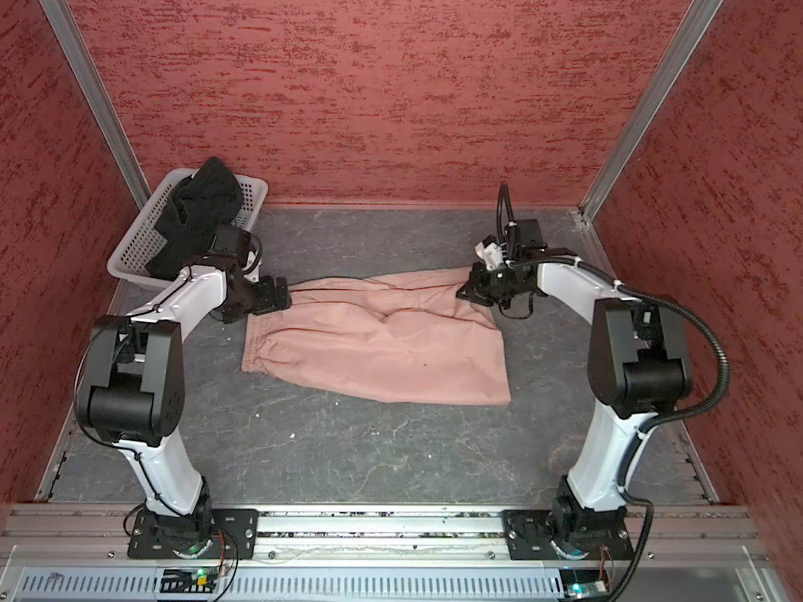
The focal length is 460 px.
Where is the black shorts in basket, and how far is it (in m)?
(209, 198), 1.124 m
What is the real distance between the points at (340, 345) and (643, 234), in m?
0.743
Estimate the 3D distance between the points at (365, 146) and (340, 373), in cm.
54.1
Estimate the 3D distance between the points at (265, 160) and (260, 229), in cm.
17.4
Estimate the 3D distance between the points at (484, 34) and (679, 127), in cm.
44.9
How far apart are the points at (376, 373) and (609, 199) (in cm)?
78.6
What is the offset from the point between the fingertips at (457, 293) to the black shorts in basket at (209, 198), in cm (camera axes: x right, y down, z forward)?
-57.4, -22.1, 13.1
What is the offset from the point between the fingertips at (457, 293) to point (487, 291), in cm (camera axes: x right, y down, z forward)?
3.4, -1.4, -10.0
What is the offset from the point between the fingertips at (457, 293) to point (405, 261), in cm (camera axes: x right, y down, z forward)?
-9.6, -6.7, 13.7
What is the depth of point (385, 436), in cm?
85.9
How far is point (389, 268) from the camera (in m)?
1.114
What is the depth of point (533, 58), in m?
0.944
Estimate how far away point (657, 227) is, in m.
1.011
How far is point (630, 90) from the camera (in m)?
1.010
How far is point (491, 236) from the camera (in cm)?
95.8
